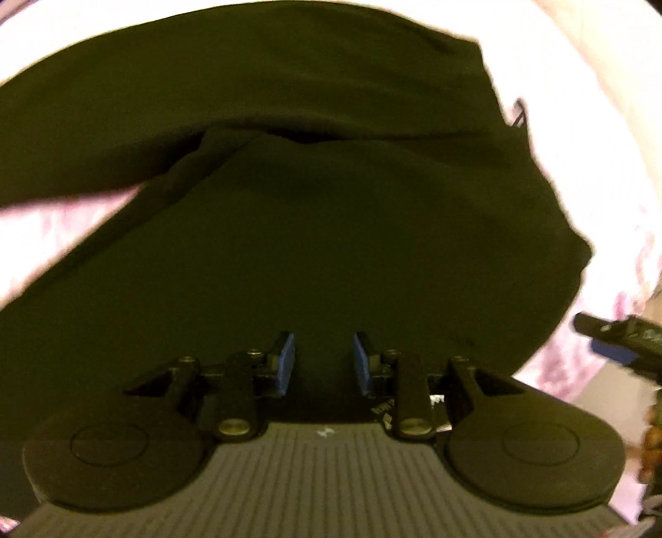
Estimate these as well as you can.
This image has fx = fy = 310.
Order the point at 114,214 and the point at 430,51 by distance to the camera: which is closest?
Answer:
the point at 114,214
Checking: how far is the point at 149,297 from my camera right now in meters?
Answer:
0.164 m
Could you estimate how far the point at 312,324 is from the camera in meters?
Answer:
0.177 m
